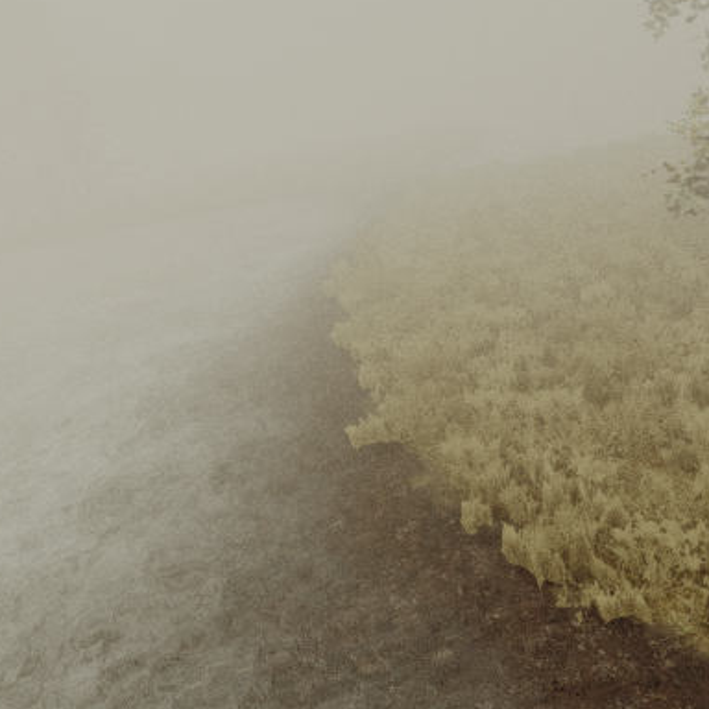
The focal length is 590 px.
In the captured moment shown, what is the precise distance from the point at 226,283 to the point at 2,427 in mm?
7453

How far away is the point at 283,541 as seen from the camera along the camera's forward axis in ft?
18.6

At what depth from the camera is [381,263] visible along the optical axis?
13.1 metres

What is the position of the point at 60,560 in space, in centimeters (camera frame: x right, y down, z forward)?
(-305, 214, 613)

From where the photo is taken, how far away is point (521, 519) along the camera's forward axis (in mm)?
5209

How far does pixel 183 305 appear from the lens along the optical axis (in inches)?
585

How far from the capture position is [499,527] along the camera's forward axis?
207 inches

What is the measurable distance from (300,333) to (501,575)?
7038 mm

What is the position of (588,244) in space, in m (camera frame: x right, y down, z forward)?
(4.31, -2.03, 10.89)

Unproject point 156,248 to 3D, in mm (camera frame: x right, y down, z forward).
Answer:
(-8255, -4419, 24654)

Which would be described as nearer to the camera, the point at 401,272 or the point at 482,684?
the point at 482,684

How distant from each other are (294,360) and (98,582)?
4888 mm

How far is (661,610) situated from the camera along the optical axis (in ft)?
13.6

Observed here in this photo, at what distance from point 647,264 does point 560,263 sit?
1.35 meters

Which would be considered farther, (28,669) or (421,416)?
(421,416)

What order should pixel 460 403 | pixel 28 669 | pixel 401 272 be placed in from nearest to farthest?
pixel 28 669, pixel 460 403, pixel 401 272

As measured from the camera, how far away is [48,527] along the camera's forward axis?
266 inches

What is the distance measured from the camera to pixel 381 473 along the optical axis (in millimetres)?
6366

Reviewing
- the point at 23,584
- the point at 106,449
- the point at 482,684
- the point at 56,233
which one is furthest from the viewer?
the point at 56,233

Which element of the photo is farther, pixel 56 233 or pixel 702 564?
pixel 56 233
